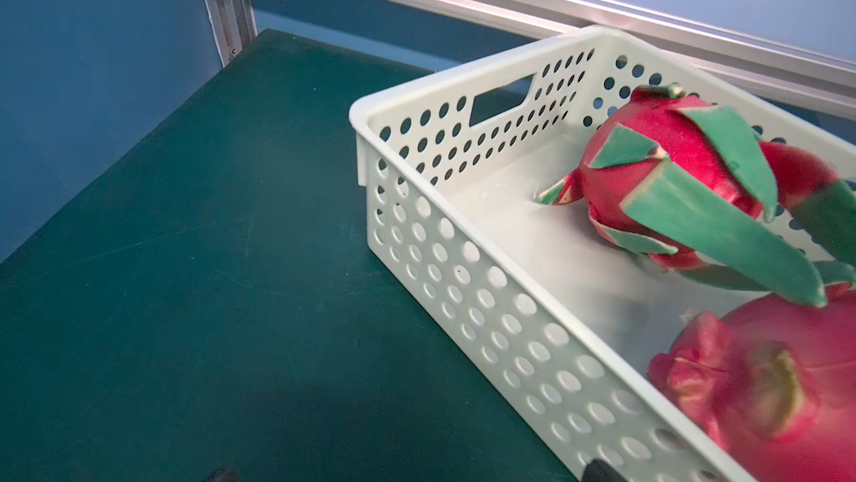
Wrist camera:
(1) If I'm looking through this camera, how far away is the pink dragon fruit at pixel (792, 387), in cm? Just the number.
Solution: 11.9
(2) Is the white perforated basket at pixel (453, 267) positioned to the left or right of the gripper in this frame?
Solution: right
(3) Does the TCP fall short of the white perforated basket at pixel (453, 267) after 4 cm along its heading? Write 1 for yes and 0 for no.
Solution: 1
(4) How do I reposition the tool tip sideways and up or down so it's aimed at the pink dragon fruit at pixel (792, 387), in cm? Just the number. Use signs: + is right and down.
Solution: 13.7, -0.2
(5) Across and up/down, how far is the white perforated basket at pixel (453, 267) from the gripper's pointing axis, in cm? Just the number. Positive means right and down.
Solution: 2.0, -2.5
